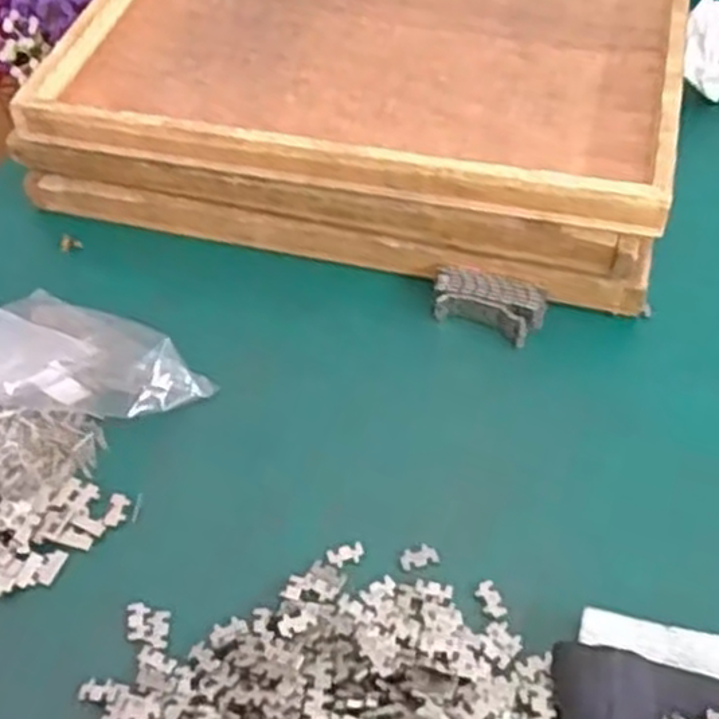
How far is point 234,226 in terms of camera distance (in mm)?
597

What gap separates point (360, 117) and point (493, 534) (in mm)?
268

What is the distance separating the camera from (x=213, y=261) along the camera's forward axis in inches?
24.01

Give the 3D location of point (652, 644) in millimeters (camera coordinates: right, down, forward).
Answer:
(129, 126, 433)

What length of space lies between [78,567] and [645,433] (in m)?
0.306

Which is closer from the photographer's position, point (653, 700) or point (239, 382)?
point (653, 700)

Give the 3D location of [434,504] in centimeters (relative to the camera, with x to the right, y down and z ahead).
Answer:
(3.9, 7.6, 50.7)

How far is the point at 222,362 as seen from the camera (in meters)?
0.560

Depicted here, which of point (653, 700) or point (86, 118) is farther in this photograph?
point (86, 118)

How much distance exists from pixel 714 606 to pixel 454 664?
0.431ft

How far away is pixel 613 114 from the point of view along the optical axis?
1.912ft

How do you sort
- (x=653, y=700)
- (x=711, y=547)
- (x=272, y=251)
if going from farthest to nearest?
(x=272, y=251)
(x=711, y=547)
(x=653, y=700)

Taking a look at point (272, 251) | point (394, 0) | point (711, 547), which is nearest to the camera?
point (711, 547)

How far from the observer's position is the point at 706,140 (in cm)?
66.4

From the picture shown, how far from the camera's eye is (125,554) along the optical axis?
1.569ft

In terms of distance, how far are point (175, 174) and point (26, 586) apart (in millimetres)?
258

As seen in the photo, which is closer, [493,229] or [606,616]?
[606,616]

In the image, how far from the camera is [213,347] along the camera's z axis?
1.861 ft

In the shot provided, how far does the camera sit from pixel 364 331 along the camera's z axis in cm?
57.1

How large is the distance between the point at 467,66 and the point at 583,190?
147mm

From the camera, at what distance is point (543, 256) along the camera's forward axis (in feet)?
1.792

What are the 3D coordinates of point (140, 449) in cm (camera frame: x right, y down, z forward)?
(-11.8, 4.8, 51.5)

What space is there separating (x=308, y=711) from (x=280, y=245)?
0.949ft
